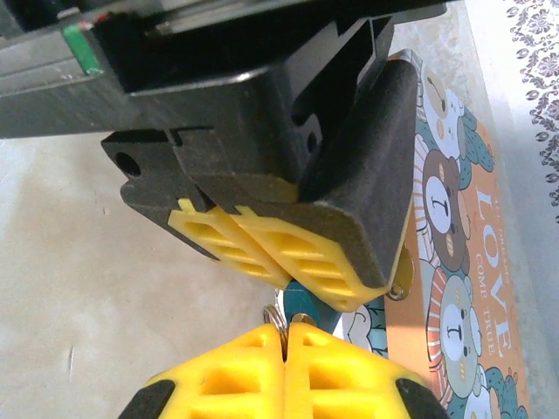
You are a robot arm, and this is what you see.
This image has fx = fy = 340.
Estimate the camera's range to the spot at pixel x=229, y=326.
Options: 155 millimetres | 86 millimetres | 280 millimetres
155 millimetres
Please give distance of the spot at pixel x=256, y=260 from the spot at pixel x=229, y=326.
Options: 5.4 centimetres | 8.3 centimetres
8.3 centimetres
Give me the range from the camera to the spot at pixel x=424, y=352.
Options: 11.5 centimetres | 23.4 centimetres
11.5 centimetres
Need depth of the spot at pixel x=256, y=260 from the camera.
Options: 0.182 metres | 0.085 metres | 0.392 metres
0.085 metres
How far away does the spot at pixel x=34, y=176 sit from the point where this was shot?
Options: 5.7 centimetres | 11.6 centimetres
11.6 centimetres
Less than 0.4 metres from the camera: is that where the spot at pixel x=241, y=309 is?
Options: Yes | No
Yes
